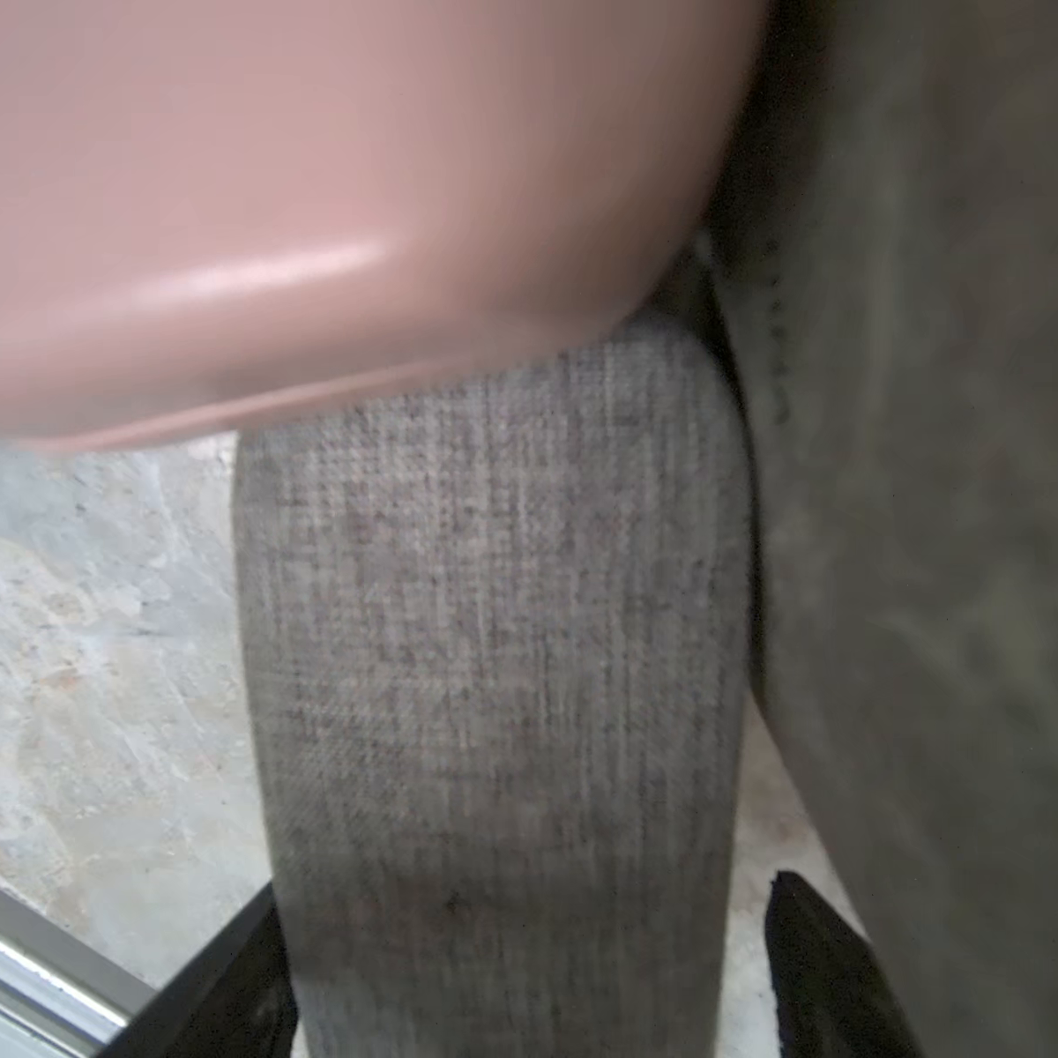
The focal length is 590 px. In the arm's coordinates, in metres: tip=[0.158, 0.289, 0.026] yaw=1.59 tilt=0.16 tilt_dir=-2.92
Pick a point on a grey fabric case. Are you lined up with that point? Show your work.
Grey fabric case: at (495, 688)
Where the gripper would land: (531, 900)
Gap right in the image: about -0.003 m
Gap up in the image: about 0.045 m
Image right, in the arm's axes = (cos(yaw), sin(yaw)) = (cos(1.59), sin(1.59)) = (-0.019, 1.000)
Image up, in the arm's axes = (-sin(yaw), cos(yaw)) = (-1.000, -0.019)
Move = gap right * image right + gap up * image up = -0.003 * (-0.019, 1.000) + 0.045 * (-1.000, -0.019) = (-0.045, -0.004) m
Target = tip + move = (0.158, 0.289) + (-0.045, -0.004) = (0.113, 0.285) m
Distance to move = sqrt((-0.045)^2 + (-0.004)^2) = 0.045 m
Lined up (within 0.02 m)? 0.045 >= 0.02, so no
